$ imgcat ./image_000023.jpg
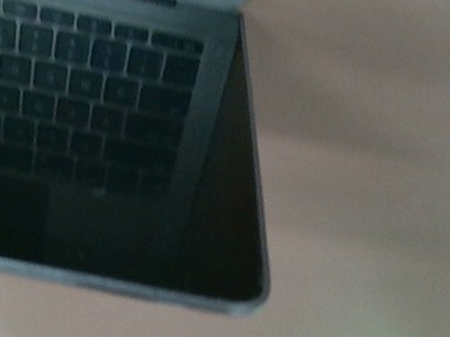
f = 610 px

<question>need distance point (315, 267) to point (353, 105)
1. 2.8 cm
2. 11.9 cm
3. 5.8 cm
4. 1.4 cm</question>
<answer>2</answer>
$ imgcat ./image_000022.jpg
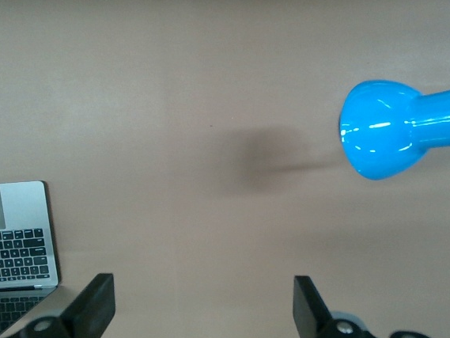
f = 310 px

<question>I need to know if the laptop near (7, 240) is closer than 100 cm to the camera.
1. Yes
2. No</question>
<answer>1</answer>
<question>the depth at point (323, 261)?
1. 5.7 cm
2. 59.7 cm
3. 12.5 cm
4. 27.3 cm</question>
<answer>2</answer>
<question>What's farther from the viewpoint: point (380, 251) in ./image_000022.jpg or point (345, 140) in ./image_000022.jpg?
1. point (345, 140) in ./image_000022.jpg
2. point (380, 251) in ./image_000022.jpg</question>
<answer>2</answer>
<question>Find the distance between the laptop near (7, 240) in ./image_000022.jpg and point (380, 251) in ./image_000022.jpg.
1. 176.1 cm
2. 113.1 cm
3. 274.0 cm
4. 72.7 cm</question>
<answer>4</answer>
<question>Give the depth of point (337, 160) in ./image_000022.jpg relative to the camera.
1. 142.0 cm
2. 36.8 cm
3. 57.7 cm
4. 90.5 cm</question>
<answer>3</answer>
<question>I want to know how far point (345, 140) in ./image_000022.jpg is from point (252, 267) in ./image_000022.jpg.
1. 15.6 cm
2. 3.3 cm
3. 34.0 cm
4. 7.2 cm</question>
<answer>3</answer>
